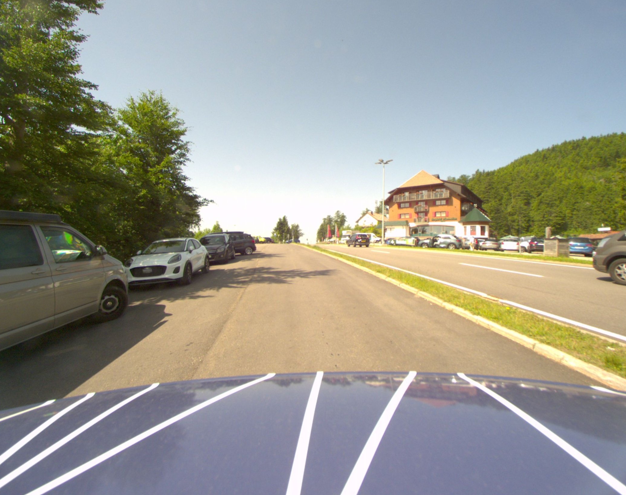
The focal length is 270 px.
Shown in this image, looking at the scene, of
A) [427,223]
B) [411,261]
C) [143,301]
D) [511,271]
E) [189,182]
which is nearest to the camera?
[143,301]

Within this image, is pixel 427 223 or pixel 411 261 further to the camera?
pixel 427 223

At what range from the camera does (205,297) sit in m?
7.49

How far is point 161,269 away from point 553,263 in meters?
15.4

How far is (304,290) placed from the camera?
789 cm

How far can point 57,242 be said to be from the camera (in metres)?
4.60

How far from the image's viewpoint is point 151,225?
13.4 m

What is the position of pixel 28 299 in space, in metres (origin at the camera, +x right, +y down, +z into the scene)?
(-3.75, 0.67, 3.78)

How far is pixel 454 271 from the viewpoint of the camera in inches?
413

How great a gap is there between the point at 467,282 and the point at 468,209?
226 ft

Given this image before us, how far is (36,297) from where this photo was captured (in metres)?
3.87

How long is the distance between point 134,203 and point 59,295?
12.8m

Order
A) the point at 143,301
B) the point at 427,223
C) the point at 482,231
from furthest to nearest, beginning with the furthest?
the point at 427,223 → the point at 482,231 → the point at 143,301

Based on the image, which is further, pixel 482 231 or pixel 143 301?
pixel 482 231

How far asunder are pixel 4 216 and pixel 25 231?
17.6ft

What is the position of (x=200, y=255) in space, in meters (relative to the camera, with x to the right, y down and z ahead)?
(-4.34, 0.29, 10.88)

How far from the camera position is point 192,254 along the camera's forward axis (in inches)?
389

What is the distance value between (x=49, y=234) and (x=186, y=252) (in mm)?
5235

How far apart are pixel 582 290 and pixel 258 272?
1008cm

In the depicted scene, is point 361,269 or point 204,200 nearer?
point 361,269

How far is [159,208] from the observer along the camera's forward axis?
16.4 meters

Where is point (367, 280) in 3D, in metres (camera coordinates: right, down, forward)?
(1.85, 1.08, 9.09)

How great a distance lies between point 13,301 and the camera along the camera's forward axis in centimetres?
360
